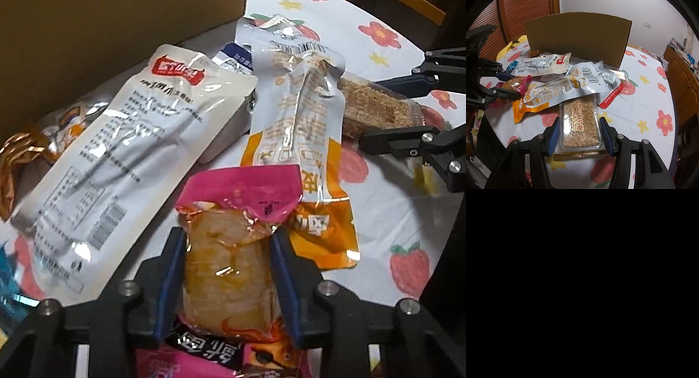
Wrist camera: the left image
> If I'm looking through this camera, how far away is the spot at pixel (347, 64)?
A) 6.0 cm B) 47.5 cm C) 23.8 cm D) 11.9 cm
C)
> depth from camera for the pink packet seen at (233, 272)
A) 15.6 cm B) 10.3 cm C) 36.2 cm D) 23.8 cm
B)
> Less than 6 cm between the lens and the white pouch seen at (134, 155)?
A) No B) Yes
A)
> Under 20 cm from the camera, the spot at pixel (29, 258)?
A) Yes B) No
A)
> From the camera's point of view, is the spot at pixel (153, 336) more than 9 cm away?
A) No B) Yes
A)
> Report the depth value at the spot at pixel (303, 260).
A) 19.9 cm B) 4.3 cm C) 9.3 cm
C)
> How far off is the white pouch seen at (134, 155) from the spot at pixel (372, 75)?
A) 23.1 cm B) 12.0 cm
A)
